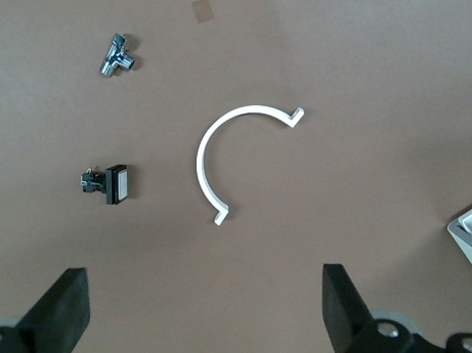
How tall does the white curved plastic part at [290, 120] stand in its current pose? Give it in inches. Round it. 1
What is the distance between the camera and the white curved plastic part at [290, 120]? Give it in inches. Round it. 21
